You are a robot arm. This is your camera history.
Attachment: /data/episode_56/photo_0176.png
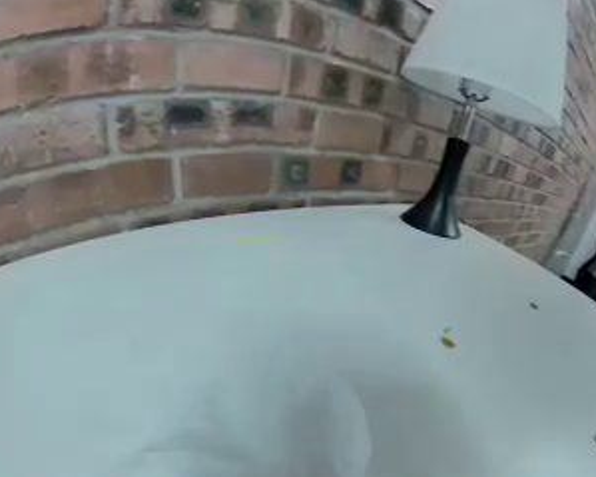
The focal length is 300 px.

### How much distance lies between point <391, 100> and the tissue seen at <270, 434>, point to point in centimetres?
49.3 centimeters.

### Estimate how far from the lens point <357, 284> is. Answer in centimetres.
25.9 centimeters.

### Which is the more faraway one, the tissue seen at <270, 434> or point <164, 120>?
Point <164, 120>.

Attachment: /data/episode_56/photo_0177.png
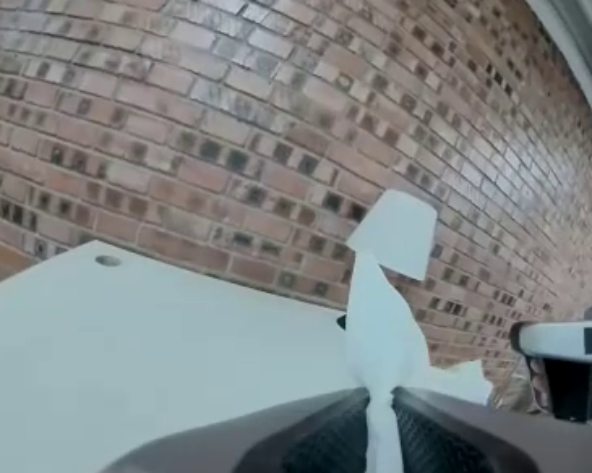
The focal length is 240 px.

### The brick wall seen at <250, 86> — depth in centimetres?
58.5 centimeters.

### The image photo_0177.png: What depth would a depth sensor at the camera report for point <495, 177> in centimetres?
72.0 centimeters.

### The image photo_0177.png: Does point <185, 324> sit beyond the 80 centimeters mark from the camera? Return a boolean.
False

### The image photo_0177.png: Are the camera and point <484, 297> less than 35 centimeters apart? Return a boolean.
False

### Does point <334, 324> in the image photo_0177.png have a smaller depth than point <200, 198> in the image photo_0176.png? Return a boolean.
False

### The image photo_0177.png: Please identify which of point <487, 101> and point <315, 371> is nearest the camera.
Point <315, 371>.

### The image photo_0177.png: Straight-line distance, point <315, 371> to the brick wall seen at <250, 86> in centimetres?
64.5 centimeters.

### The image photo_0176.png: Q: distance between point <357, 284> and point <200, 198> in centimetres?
21.6 centimeters.

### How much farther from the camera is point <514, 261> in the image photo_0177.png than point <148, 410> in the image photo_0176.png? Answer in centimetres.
69.3 centimeters.

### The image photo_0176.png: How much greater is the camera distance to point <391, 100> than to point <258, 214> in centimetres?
7.6 centimeters.

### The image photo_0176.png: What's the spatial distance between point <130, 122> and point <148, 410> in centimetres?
28.0 centimeters.

